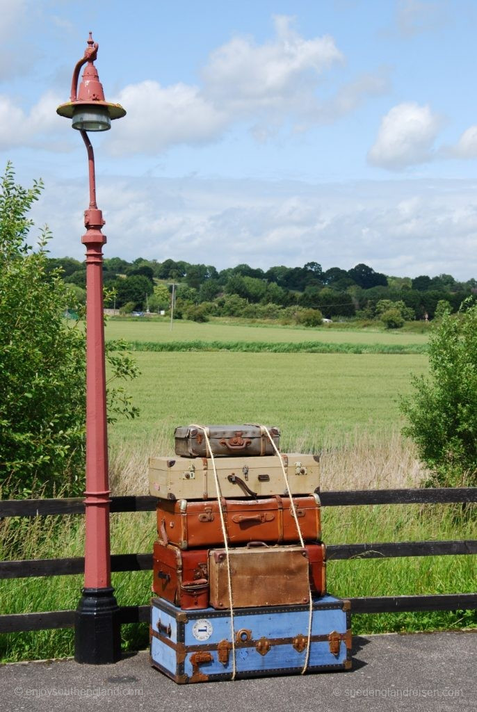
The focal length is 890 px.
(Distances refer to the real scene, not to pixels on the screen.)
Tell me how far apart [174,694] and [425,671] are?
1697 mm

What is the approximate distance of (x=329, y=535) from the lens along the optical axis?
920 cm

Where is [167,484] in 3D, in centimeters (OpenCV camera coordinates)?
(-47, 85, 586)

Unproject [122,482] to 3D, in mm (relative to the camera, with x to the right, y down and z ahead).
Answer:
(-1570, 1711, 11938)

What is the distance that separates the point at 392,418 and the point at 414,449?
1558cm

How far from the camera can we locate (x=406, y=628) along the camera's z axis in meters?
7.01

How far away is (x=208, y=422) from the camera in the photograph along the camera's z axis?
2603 cm

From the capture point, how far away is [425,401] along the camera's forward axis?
40.0 ft

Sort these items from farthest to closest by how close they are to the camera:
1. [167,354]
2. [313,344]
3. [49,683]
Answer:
[313,344], [167,354], [49,683]

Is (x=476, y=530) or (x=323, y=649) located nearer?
(x=323, y=649)

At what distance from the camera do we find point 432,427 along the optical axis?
39.6ft

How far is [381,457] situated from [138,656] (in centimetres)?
806

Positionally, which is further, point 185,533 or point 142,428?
point 142,428

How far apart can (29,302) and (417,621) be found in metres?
5.07

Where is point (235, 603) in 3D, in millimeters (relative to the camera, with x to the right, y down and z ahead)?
(-20, 1605, 5734)

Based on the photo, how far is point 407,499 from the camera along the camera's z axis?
7.06 meters

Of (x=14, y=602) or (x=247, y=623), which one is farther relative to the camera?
(x=14, y=602)

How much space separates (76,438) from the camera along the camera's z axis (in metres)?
9.65

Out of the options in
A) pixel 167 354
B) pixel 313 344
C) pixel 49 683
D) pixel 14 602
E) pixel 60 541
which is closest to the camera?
pixel 49 683

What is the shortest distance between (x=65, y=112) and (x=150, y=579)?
3807mm

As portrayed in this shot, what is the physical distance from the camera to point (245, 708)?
17.0ft

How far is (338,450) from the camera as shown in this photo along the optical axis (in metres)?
17.0

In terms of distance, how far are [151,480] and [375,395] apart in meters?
32.6
